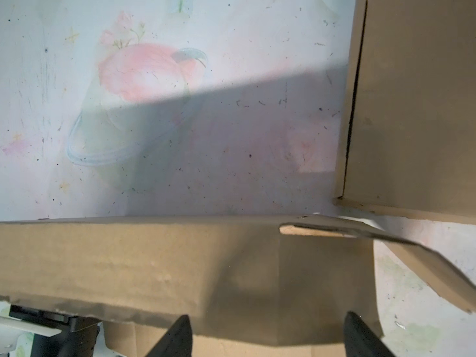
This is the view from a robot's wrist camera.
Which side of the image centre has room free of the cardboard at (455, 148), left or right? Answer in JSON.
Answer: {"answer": "left"}
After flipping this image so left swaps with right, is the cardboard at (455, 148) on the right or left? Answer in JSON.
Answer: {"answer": "left"}
